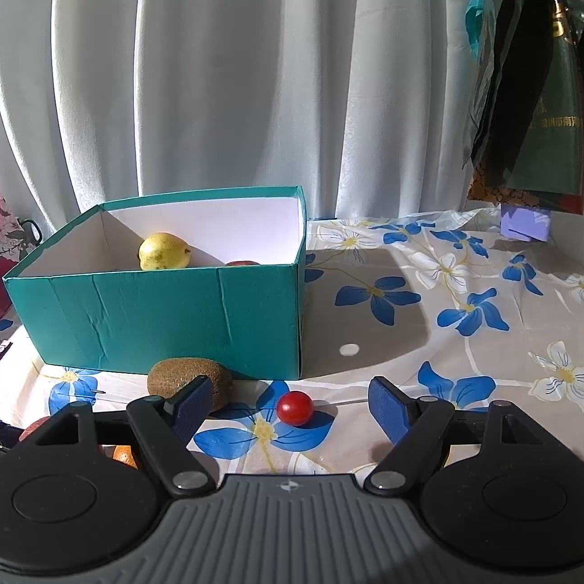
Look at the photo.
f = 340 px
Question: what's the camera-frame offset from the yellow pear at <163, 250> to the cherry tomato at <296, 408> (left/right, up/down, forward/back)? Measure in m.
Answer: 0.159 meters right / 0.140 meters down / 0.155 meters back.

Question: At a 0.017 meters opening, is the cherry tomato at <296, 408> narrow enough for the gripper fingers? True or false?
Answer: False.

